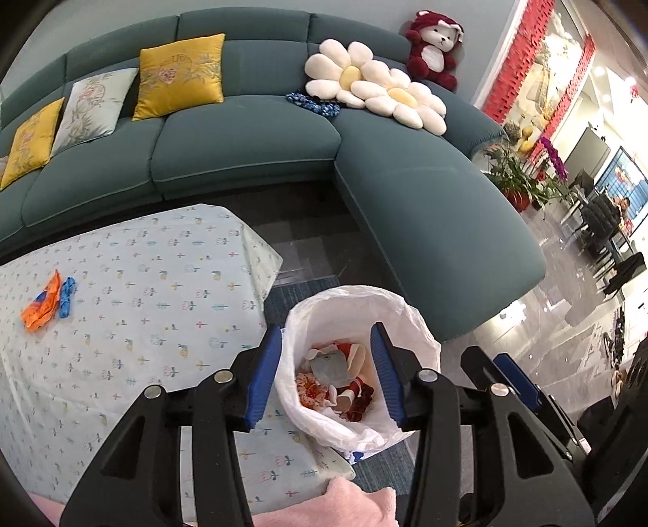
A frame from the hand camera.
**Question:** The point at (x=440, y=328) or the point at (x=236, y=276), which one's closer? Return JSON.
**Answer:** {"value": "point at (x=236, y=276)"}

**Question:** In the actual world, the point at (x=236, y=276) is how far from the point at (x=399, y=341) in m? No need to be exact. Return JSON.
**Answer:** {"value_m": 0.30}

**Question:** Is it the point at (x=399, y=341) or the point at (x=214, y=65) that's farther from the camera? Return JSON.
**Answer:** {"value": "point at (x=214, y=65)"}

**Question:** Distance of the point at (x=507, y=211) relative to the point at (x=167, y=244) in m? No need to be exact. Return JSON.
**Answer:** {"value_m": 1.12}

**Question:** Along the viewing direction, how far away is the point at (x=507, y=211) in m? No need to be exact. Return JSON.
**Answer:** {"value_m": 0.80}

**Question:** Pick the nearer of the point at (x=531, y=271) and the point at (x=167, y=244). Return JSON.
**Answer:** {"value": "point at (x=167, y=244)"}

